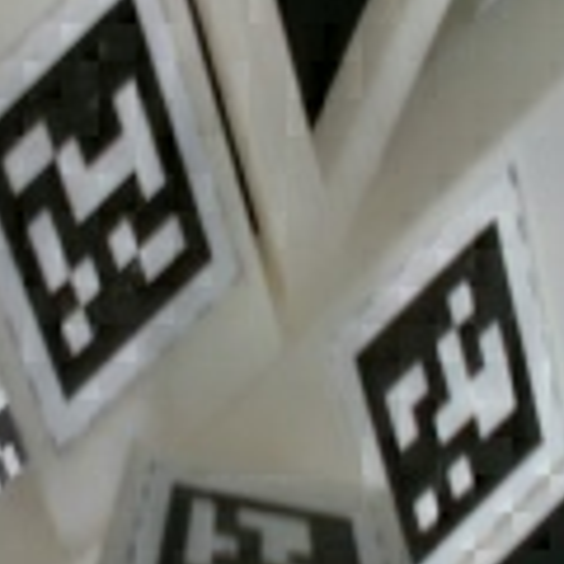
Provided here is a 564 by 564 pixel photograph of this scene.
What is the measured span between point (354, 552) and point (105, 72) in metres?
0.039

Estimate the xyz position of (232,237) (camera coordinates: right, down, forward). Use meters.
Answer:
(-0.006, -0.003, 0.086)

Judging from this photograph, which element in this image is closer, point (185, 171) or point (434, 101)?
point (185, 171)

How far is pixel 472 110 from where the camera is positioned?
99 mm

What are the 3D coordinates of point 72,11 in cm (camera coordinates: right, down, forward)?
(-2.2, -1.6, 7.8)

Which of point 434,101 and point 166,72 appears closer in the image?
point 166,72

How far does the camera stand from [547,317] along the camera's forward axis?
98mm

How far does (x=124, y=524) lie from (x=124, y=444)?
0.016 meters

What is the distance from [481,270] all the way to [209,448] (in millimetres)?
36

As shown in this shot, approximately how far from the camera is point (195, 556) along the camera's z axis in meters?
0.068

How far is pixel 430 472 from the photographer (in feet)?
0.317

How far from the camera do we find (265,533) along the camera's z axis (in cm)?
7.4

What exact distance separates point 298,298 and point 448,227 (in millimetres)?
19

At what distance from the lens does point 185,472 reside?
0.270 feet

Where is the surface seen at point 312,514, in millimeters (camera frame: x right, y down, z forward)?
(3, 14, 77)

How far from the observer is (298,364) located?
9.0 centimetres

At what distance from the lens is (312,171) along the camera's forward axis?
0.095 meters

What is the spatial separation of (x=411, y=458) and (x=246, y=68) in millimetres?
35

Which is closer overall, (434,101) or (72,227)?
(72,227)

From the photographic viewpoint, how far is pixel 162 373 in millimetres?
86
